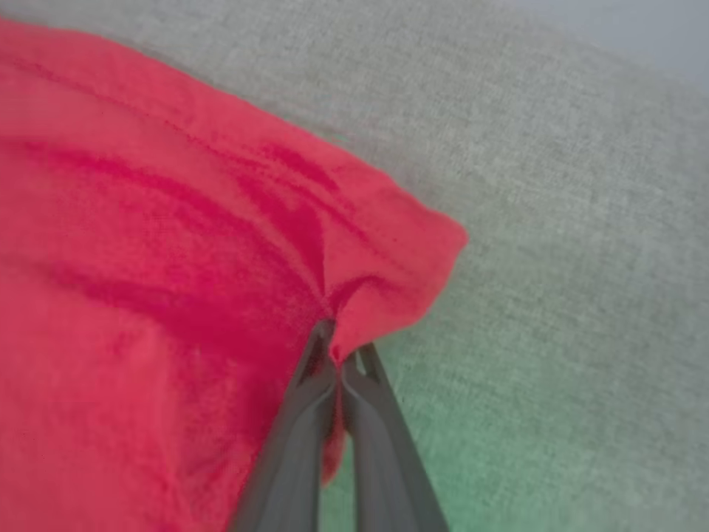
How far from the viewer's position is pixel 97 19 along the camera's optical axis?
145 millimetres

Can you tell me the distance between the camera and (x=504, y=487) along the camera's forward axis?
123mm

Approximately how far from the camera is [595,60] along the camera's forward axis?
135mm

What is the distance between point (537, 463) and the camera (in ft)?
0.405

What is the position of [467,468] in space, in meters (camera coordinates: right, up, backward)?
(0.037, -0.067, -0.122)

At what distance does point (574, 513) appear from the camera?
123 millimetres

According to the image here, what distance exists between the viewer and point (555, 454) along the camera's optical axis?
4.84 inches

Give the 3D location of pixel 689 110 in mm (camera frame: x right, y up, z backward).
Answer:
(122, 57, -135)

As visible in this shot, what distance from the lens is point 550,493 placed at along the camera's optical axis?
123 millimetres

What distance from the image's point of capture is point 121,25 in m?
0.145

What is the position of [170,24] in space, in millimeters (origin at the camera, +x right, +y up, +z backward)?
(-79, 103, -148)

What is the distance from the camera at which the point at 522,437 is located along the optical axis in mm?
122
